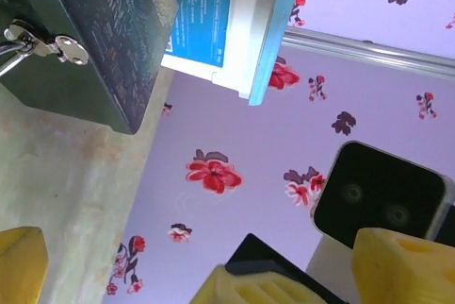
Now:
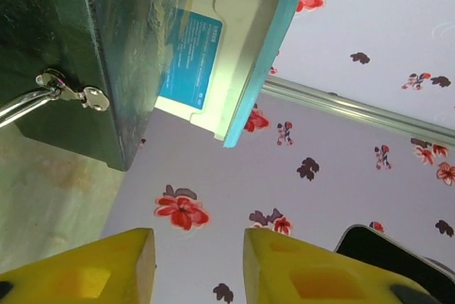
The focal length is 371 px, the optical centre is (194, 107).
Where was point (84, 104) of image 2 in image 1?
[61, 58]
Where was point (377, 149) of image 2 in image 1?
[419, 97]
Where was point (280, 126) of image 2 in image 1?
[311, 80]
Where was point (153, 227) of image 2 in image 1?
[185, 192]
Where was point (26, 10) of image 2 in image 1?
out of view
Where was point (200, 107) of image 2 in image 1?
[220, 64]
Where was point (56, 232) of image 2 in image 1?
[82, 203]
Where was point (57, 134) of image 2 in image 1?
[54, 99]
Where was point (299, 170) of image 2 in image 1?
[334, 125]
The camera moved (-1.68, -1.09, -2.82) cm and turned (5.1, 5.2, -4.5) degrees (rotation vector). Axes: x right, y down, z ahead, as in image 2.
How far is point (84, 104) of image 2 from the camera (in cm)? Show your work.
Same point in image 1: (61, 58)
Lens distortion: small
With the camera's turn undone = (61, 58) rotated by (-5.1, -5.2, 4.5) degrees = (26, 78)
Shift in x = 26 − 84 = -58 px
Pixels from centre = 26 − 194 = -168 px
Depth = (focal length × move right − pixels from centre × move ahead) ÷ shift = (371 × (-1.68) − (-168) × (-2.82)) ÷ (-58) = (-623.28 − 473.76) ÷ (-58) = -1097.04 ÷ (-58) = 18.9 cm
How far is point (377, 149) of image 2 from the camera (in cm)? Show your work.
Same point in image 1: (419, 97)
Lens distortion: small
With the camera's turn undone = (419, 97) rotated by (-5.1, -5.2, 4.5) degrees = (375, 145)
Shift in y = 145 − 149 = -4 px, too small to triangulate
Depth ≈ 91.1 cm
